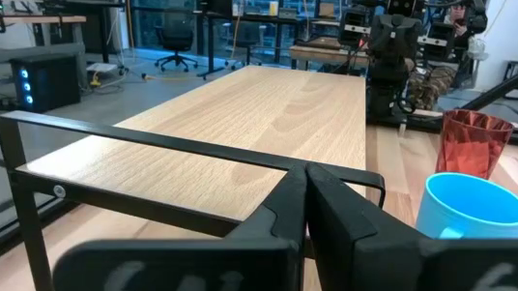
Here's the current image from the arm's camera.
Q: what move, relative to the hand itself, reaches the blue cup at pixel column 494, row 210
A: 21.0 centimetres right, 13.3 centimetres up, 16.7 centimetres forward
B: 21.0 centimetres left, 13.3 centimetres up, 16.7 centimetres forward
C: 21.0 centimetres left, 13.3 centimetres down, 16.7 centimetres forward
D: 21.0 centimetres right, 13.3 centimetres down, 16.7 centimetres forward
A: D
